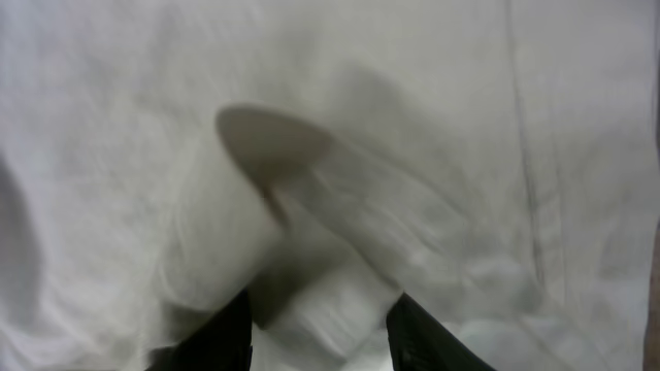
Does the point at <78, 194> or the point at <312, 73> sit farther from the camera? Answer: I'd go with the point at <78, 194>.
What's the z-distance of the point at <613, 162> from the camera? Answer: Somewhere near 75 mm.
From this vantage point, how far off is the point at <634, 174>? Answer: About 76 mm from the camera.
